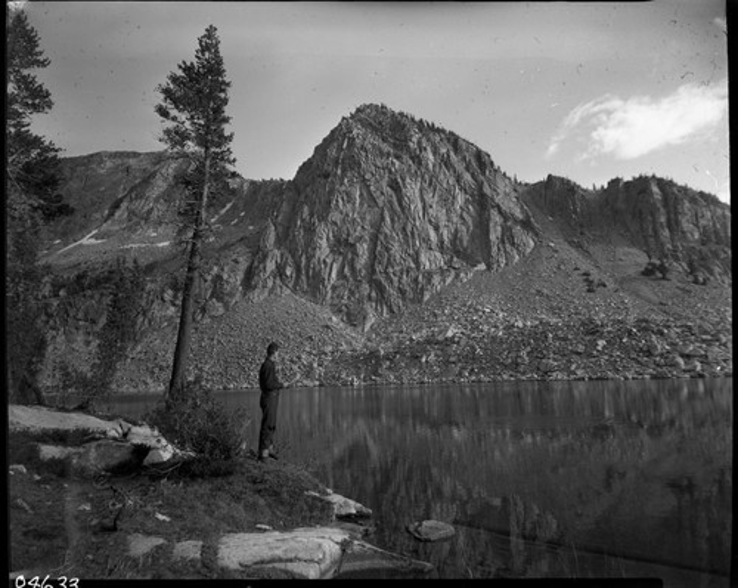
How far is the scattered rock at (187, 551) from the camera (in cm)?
475.0
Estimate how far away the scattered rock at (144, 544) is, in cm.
478.9
